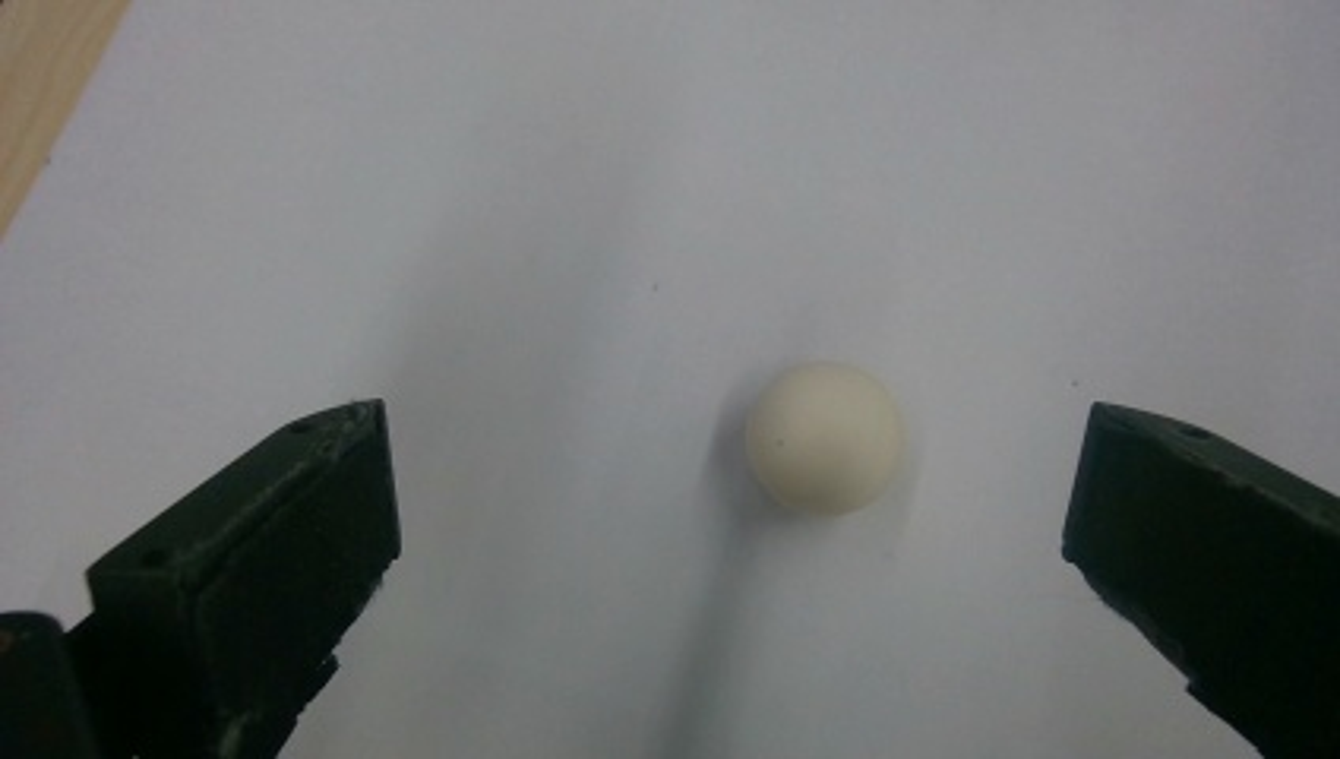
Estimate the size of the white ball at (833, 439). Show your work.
Physical size ≈ 3.8 cm
Opposite edges: (747, 439), (899, 439)
Apparent size = 899 - 747 = 152 px
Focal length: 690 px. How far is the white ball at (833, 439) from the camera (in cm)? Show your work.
Depth = focal length · physical size / apparent size = 690 · 3.8 / 152 = 17.2 cm
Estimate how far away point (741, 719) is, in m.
0.188
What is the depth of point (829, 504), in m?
0.170
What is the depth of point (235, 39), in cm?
26.7
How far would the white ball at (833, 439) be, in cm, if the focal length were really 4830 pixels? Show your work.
Depth = focal length · physical size / apparent size = 4830 · 3.8 / 152 = 120.8 cm
